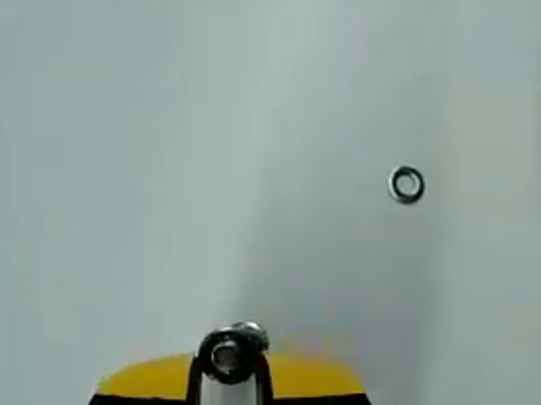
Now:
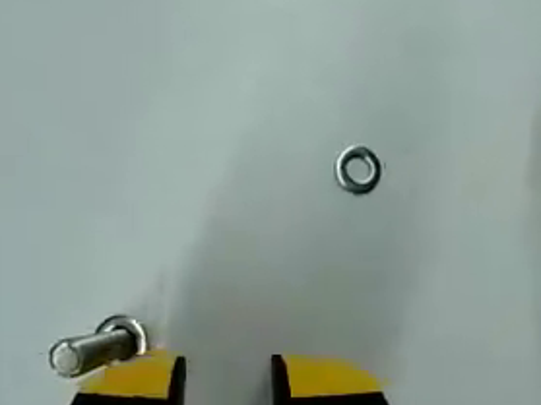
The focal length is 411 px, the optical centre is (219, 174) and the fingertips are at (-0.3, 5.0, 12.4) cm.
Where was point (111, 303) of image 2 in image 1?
[195, 327]
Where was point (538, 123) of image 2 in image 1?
[540, 109]
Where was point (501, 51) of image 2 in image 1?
[501, 56]
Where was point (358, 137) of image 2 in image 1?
[398, 157]
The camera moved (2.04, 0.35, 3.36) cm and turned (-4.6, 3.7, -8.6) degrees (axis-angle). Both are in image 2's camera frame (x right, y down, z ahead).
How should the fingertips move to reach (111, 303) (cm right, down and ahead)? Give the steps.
In image 1: (195, 327)
Lens distortion: too large to triangulate
Depth by eye ≈ 14.7 cm
Right of the camera ≈ -4.1 cm
Down from the camera ≈ 4.9 cm
From the fingertips = (right, down, depth) - fingertips = (-4.1, 4.9, 14.7) - (-0.3, 5.0, 12.4) = (-3.8, -0.1, 2.3) cm
Is that point where the fingertips would close? no
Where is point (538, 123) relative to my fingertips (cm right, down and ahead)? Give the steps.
In image 1: (540, 109)
Lens distortion: too large to triangulate
Depth by eye ≈ 16.6 cm
Right of the camera ≈ 16.7 cm
Down from the camera ≈ -2.7 cm
From the fingertips = (right, down, depth) - fingertips = (16.7, -2.7, 16.6) - (-0.3, 5.0, 12.4) = (17.0, -7.7, 4.2) cm
Is that point where the fingertips would close? no
